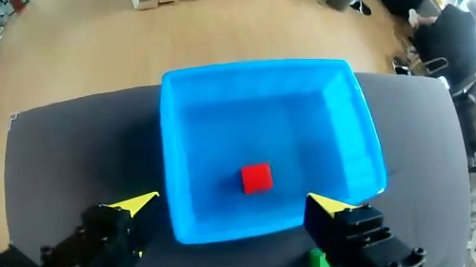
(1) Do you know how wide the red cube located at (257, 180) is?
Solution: 29 mm.
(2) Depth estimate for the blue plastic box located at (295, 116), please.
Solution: 262 mm.
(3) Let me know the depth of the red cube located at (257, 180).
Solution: 201 mm.
